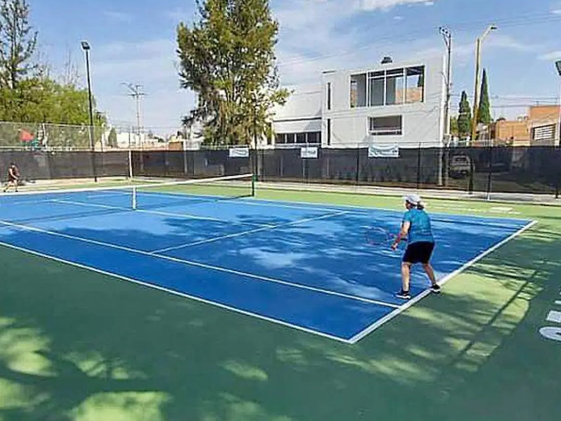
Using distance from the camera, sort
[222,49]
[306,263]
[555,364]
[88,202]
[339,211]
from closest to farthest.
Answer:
1. [555,364]
2. [306,263]
3. [339,211]
4. [88,202]
5. [222,49]

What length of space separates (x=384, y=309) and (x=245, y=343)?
1.97 metres

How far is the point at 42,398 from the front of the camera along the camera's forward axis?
3731mm

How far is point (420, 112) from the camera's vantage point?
99.8ft

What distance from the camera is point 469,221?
13.0 meters

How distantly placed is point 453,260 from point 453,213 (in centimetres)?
687

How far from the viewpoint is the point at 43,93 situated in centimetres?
3702

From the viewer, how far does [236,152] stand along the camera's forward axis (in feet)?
94.7

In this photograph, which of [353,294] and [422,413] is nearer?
[422,413]

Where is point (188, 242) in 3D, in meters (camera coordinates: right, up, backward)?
(-2.07, -0.71, -10.09)

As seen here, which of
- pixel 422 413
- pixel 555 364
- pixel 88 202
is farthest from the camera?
pixel 88 202

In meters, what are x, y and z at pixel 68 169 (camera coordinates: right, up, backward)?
(-14.95, 2.91, -31.36)

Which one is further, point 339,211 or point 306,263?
point 339,211

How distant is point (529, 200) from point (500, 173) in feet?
7.85

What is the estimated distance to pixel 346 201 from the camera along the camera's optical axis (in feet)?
60.7

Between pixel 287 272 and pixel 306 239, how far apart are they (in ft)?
9.27

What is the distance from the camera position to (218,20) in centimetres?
3230

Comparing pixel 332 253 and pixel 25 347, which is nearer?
pixel 25 347

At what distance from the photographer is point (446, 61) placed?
1155 inches

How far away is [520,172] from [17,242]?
1884 cm

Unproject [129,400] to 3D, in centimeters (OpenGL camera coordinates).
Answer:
(-124, -155, -369)

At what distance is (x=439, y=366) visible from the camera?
424 centimetres

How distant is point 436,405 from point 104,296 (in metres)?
4.66
